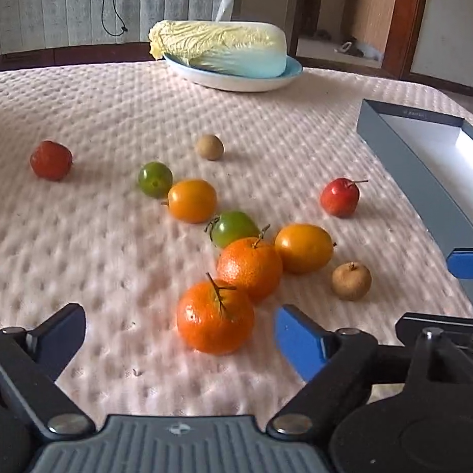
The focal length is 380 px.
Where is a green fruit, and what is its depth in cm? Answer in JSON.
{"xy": [155, 179], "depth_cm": 28.2}
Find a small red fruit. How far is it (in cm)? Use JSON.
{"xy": [50, 160], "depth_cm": 29.1}
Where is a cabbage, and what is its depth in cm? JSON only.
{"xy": [229, 48], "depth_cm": 47.3}
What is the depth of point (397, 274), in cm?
23.7
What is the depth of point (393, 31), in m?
2.247
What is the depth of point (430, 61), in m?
2.229
